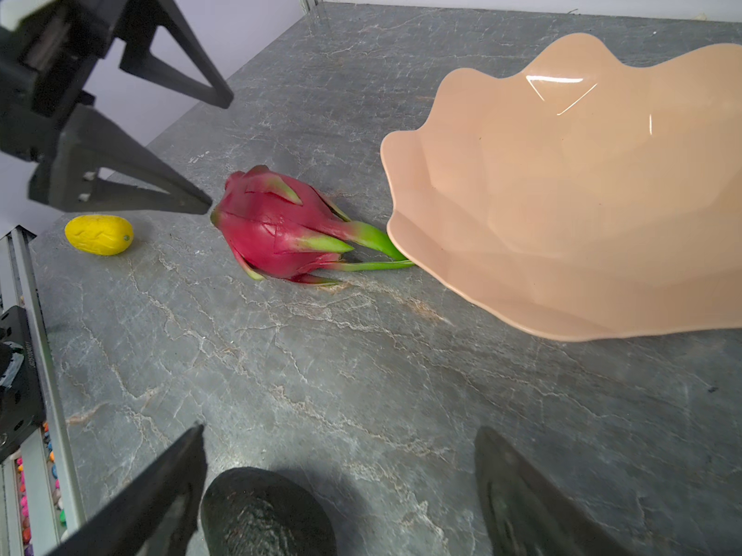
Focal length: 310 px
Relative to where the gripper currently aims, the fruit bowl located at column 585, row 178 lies 207 mm right and 32 mm up.
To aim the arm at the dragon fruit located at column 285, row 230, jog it 39 mm left and 1 mm up.
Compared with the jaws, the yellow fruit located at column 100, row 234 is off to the left.
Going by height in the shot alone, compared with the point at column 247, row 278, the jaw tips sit lower.
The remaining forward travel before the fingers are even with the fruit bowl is 198 mm.
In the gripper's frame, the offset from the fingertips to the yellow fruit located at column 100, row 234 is 292 mm left, 53 mm down and 304 mm forward.
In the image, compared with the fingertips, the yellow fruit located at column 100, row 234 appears higher.
